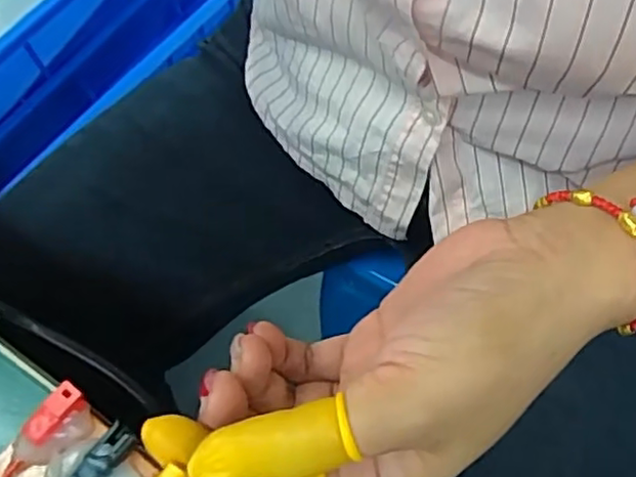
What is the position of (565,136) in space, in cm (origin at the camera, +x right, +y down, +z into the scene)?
(12.8, -5.3, 32.8)

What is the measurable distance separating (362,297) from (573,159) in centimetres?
28.5

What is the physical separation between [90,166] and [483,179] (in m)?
0.295

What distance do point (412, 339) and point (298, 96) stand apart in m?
0.278

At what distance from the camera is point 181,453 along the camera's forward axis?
0.695 feet

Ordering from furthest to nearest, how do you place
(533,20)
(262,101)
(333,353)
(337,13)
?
(262,101) → (337,13) → (333,353) → (533,20)

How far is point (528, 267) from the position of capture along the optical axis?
20.1cm

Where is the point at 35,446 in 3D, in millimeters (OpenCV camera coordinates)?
(-85, 64, 216)

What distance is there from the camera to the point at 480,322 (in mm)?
189

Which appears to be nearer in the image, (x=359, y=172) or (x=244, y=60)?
(x=359, y=172)

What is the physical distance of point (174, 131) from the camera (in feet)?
1.636

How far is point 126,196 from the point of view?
493mm

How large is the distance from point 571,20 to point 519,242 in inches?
3.07

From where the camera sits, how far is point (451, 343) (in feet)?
0.620

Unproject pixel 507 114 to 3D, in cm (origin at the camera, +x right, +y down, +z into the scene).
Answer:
(9.8, -6.4, 33.3)

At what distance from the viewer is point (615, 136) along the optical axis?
1.059 feet

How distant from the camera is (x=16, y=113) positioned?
70.2 centimetres

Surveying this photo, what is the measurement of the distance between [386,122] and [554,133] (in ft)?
0.319

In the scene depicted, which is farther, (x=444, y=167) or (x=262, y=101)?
(x=262, y=101)

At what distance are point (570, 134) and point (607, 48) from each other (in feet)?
0.364

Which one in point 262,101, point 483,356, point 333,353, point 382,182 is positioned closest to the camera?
point 483,356

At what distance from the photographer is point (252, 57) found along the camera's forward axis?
484mm

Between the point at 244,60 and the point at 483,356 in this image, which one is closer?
the point at 483,356
